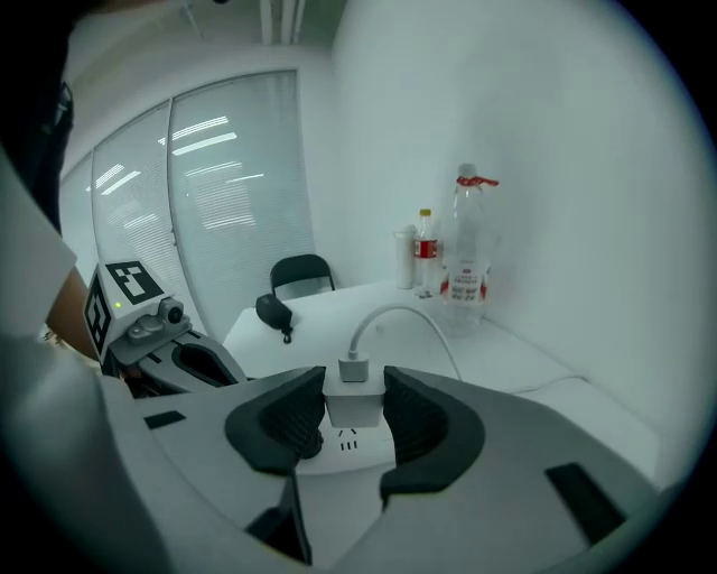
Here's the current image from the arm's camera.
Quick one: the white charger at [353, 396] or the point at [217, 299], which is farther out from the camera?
the point at [217, 299]
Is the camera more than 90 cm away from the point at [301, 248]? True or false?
True
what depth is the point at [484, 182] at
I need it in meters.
Close to 0.211 m.
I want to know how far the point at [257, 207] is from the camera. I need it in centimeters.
108.7 cm or so.
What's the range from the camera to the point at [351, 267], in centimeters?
It's 125.8 cm away.
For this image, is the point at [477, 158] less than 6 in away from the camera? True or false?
False
